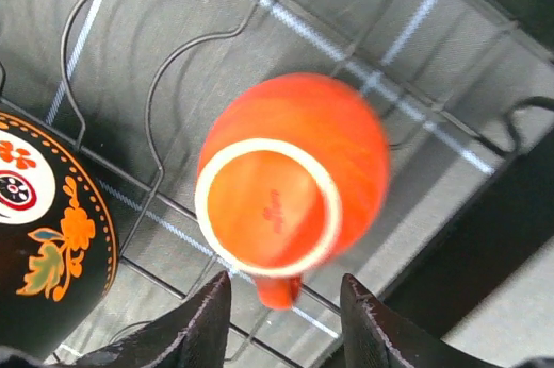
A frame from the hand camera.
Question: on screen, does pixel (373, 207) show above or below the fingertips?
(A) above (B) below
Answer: (A)

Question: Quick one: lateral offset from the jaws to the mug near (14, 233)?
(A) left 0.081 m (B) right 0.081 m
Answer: (A)

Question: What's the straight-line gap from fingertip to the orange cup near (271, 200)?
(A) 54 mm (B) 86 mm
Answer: (A)

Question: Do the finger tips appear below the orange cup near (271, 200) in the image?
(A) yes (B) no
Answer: (A)

